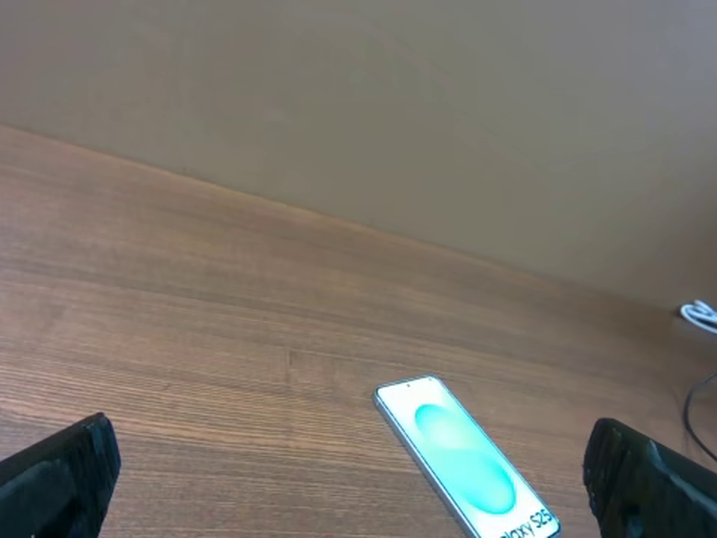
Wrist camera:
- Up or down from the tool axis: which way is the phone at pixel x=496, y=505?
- down
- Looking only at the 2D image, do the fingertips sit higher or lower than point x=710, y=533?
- higher
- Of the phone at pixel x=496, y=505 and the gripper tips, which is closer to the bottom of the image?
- the phone at pixel x=496, y=505
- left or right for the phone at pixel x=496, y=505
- right
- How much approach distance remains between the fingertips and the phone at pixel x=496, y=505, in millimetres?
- 148 millimetres
